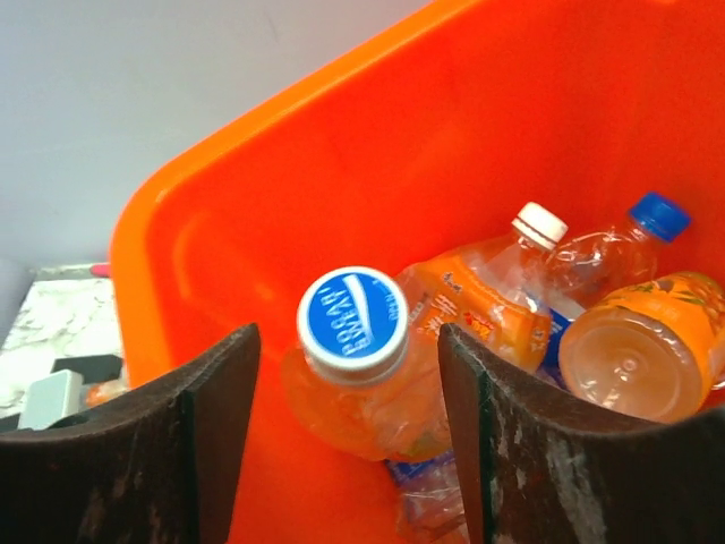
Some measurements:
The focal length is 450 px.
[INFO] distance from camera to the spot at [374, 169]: 25.0 cm
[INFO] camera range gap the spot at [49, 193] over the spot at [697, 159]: 35.0 cm
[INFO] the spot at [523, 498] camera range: 7.1 cm
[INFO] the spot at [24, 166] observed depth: 54.1 cm
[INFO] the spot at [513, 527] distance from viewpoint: 7.8 cm
